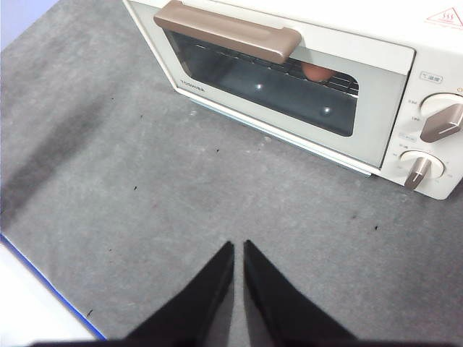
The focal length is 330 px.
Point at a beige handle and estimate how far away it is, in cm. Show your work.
Position in the image: (228, 30)
Edges: (223, 46), (230, 17)
Size in pixels = sqrt((230 - 223)**2 + (46 - 17)**2) = 30 px
True size ~ 2.5 cm
Distance from the camera = focal length * true size / size in pixels = 330 * 2.5 / 30 = 27.5 cm
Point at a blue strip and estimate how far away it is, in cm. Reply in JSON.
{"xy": [51, 289], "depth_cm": 40.2}
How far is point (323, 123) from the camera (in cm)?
34.3
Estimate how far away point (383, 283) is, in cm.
32.4
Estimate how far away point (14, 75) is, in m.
0.634
